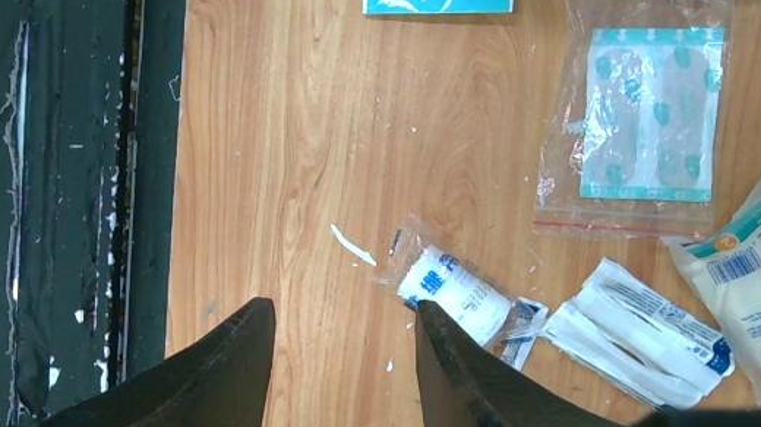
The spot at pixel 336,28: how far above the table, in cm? Its height is 0.0 centimetres.
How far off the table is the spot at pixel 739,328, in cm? It's 2.6 centimetres up.
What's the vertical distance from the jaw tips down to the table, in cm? The tips are 17.3 centimetres up.
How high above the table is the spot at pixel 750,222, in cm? It's 3.4 centimetres up.
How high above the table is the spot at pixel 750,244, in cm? It's 3.5 centimetres up.
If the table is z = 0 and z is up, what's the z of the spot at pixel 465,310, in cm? Its height is 3.1 centimetres.
